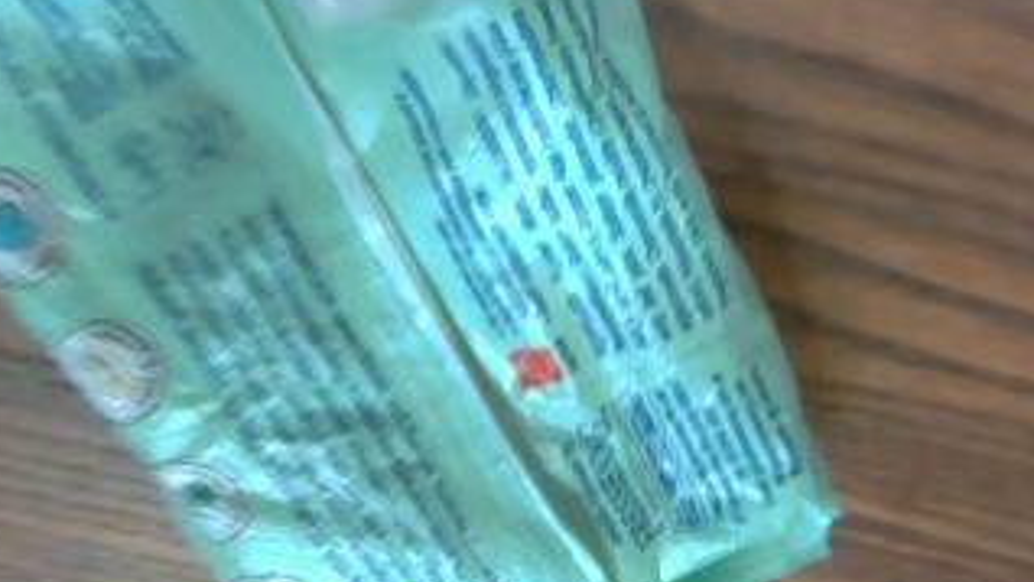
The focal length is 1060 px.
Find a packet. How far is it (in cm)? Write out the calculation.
Pixel: (320, 255)
Opposite edges: (0, 297), (648, 33)
Span in the image = √((648 - 0)² + (297 - 33)²) = 700 px
Actual span ≈ 7.1 cm
Depth = focal length · actual span / span in the image = 1060 · 7.1 / 700 = 10.8 cm
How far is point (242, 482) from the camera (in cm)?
12.3
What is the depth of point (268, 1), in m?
0.10
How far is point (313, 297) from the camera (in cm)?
11.2
